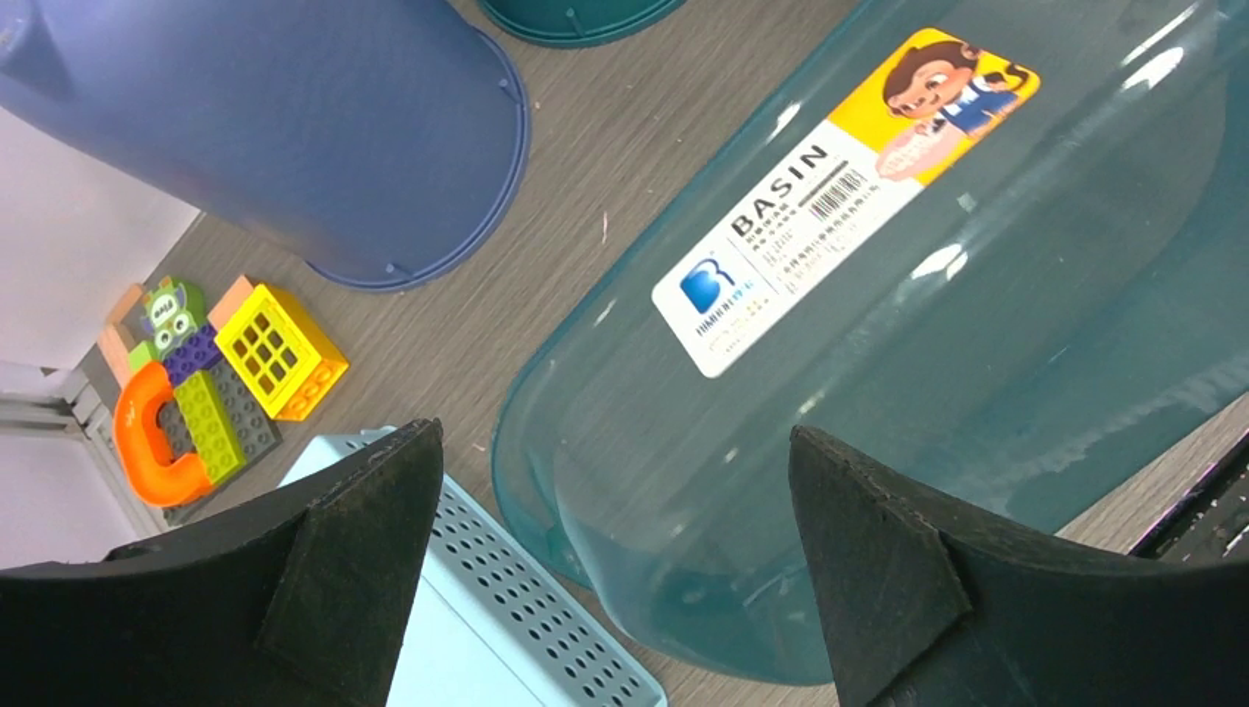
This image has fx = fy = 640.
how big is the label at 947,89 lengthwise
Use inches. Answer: 5 in
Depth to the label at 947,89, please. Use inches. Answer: 7 in
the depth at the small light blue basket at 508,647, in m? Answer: 0.35 m
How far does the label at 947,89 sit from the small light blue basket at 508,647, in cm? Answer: 33 cm
